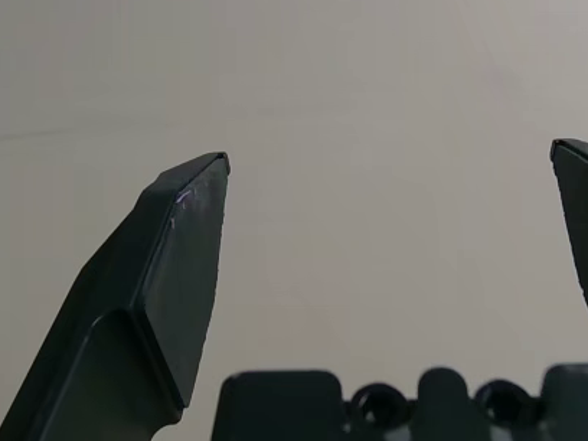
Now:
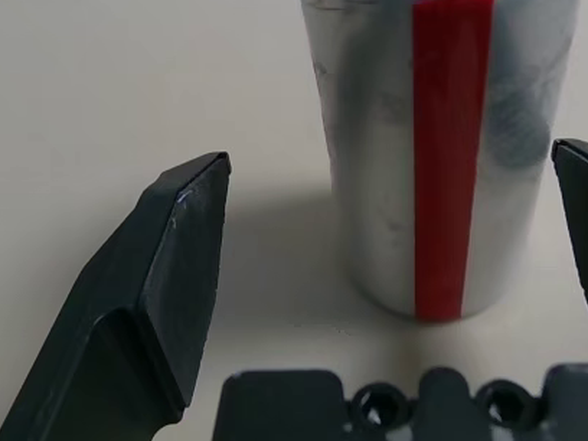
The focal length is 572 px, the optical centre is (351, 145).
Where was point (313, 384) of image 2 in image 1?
on the gripper
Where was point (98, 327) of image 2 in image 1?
on the gripper
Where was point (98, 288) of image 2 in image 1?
on the gripper
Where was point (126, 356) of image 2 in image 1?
on the gripper
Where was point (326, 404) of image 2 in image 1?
on the gripper
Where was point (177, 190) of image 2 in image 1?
on the gripper
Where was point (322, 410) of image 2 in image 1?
on the gripper
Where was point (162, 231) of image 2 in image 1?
on the gripper
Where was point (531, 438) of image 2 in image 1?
on the gripper
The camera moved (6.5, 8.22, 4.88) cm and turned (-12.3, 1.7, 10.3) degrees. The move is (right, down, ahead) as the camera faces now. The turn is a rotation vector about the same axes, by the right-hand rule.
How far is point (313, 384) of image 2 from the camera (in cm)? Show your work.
In image 1: it moves with the camera, so can't triangulate
Estimated depth ~ 6.4 cm
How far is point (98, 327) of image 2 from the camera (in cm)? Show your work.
In image 1: it moves with the camera, so can't triangulate
Estimated depth ~ 7.6 cm
